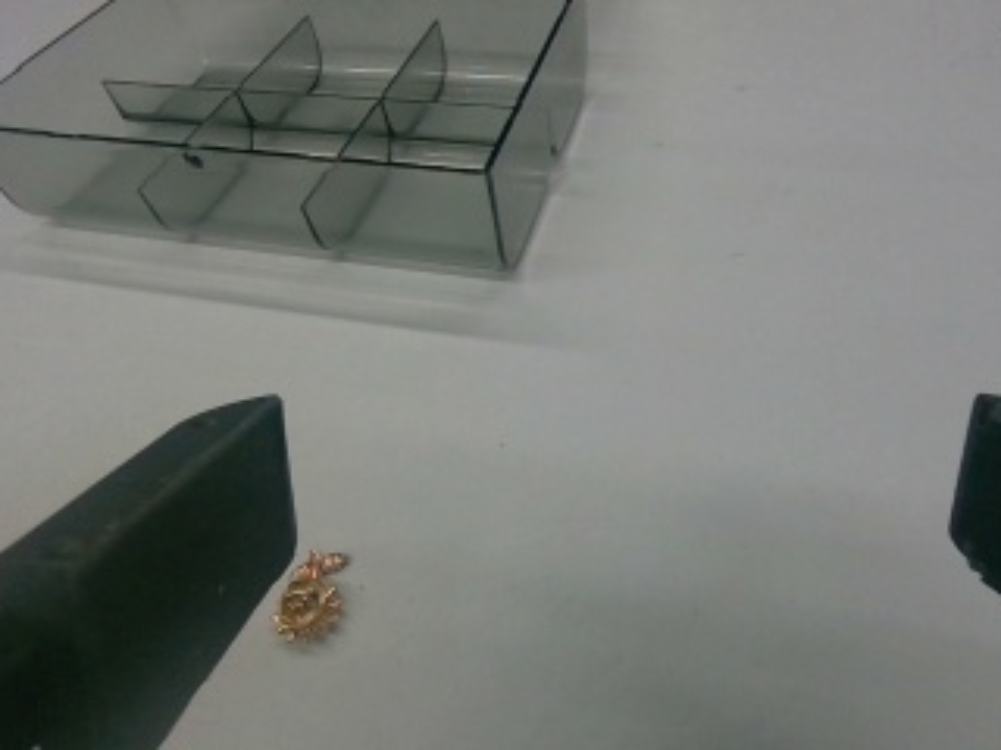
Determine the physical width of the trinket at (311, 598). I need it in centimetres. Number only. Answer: 1.4
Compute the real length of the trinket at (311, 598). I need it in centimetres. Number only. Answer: 2.0
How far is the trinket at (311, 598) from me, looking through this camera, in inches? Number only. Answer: 6.0
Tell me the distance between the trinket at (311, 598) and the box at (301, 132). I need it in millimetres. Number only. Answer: 190
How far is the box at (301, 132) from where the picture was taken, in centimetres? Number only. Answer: 26.6
